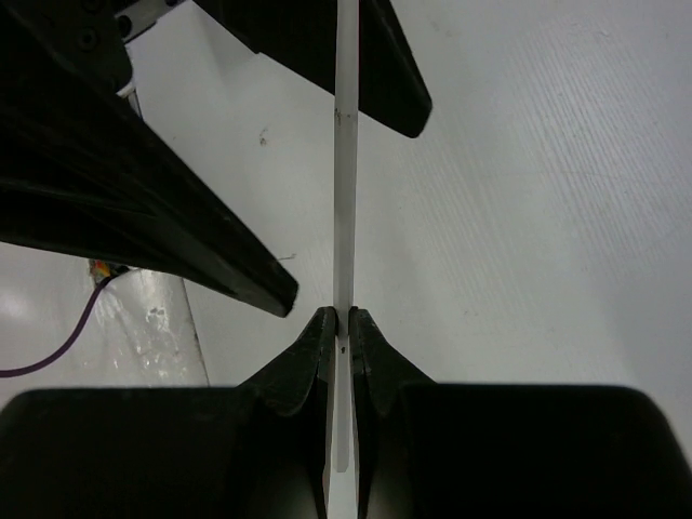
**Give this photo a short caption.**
Robot gripper holding a thin stick

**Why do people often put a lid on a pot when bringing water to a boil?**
The lid traps heat and steam, so the water boils sooner.

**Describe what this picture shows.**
Black gripper fingers hold a thin, pale stick upright above a white surface, with more black pointed parts reaching in from the upper left.

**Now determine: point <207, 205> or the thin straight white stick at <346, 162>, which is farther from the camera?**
thin straight white stick at <346, 162>

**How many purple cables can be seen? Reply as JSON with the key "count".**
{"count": 1}

